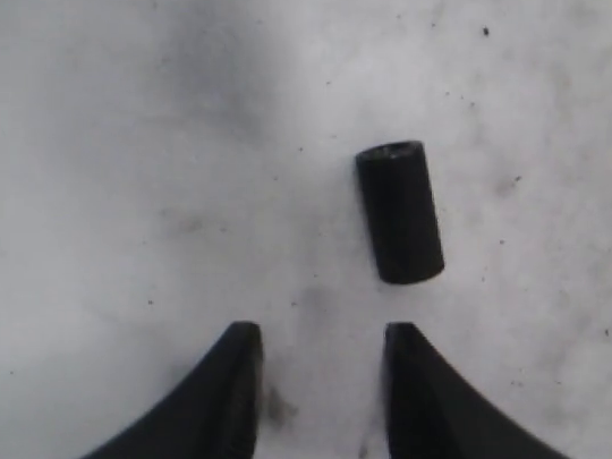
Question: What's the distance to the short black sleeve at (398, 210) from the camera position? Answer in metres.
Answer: 0.139 m

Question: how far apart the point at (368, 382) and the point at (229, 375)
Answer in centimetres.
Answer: 8.2 cm

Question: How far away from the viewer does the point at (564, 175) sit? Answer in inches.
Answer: 6.3 in

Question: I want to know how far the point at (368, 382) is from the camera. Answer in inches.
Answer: 6.5 in

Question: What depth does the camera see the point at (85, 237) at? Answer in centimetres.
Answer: 14.1 cm

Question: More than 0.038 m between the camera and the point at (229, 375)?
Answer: yep

